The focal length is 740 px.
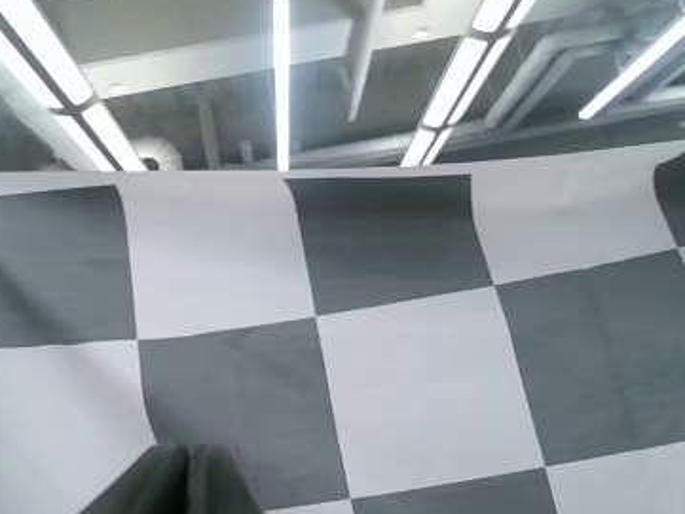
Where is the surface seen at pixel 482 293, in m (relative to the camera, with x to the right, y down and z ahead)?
(0.119, 0.032, 0.649)

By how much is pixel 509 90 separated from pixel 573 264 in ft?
15.460

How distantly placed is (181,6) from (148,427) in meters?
3.889

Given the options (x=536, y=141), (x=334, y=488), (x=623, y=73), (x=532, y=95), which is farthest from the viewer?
(x=536, y=141)

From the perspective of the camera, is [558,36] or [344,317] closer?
[344,317]

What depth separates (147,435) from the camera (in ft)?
1.985

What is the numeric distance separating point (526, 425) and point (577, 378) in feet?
0.190

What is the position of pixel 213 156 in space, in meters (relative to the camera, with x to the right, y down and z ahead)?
(-0.973, -0.752, 5.522)

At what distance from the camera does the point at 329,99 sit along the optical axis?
17.703 ft

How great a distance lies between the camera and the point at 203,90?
5.353 meters

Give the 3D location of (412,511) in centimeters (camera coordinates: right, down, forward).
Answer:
(5.5, 20.3, 58.6)

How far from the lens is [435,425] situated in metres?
0.608

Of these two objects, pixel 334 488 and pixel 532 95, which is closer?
pixel 334 488

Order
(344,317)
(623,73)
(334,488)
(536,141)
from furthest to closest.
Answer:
(536,141), (623,73), (344,317), (334,488)

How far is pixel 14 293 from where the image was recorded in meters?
0.635

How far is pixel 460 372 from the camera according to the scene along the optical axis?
0.624 metres

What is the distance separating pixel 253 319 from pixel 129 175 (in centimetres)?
18.3

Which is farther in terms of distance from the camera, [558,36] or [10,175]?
[558,36]

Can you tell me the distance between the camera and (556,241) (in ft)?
2.181

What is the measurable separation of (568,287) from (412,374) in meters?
0.153

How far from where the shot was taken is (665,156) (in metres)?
0.680

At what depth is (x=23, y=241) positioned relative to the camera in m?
0.649

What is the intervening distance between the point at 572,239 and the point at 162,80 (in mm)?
4062
